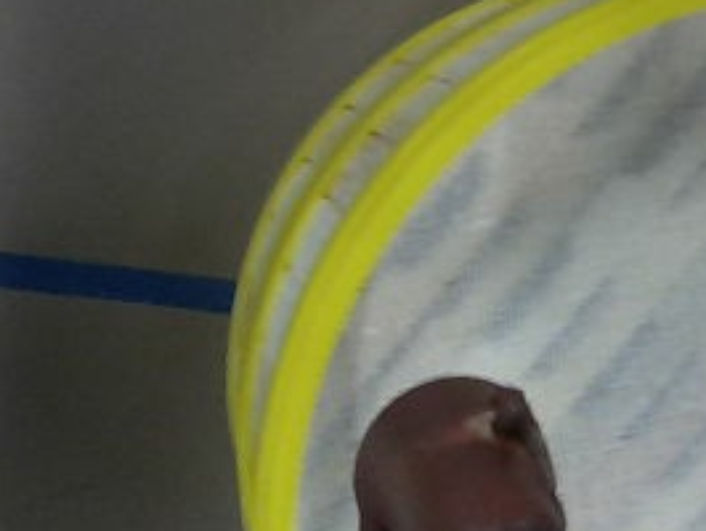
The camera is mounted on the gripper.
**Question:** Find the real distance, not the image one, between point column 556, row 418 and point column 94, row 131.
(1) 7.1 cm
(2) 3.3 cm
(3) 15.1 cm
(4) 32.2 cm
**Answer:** (3)

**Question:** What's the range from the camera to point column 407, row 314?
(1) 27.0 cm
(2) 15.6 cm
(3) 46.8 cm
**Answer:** (1)

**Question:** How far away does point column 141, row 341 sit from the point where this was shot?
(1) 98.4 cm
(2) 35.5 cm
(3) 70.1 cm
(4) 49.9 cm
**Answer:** (2)

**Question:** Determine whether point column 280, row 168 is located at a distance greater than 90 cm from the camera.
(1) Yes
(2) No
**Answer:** (2)

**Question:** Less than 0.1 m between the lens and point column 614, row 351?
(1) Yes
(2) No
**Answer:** (2)

